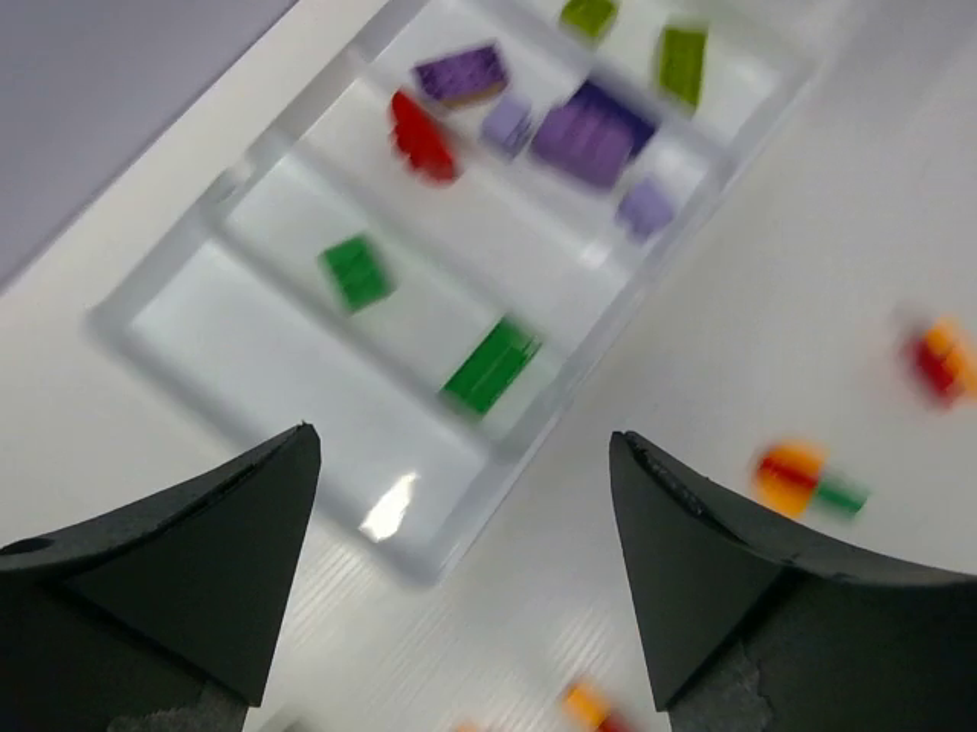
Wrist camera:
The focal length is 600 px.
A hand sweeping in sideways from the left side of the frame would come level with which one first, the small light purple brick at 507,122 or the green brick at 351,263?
The green brick
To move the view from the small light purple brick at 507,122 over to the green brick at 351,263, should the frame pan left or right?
Left
